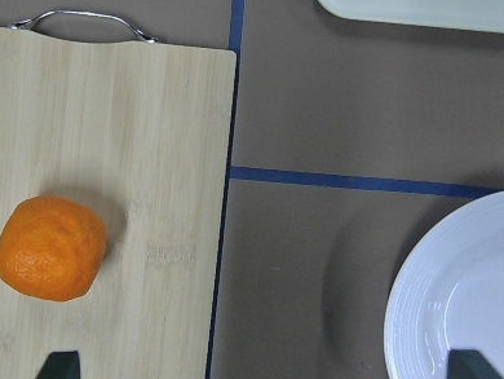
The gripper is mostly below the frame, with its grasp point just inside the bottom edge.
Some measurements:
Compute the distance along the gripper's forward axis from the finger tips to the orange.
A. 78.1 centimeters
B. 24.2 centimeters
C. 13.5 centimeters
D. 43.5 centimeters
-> B.
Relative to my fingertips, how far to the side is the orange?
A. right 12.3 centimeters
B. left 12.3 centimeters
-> B.
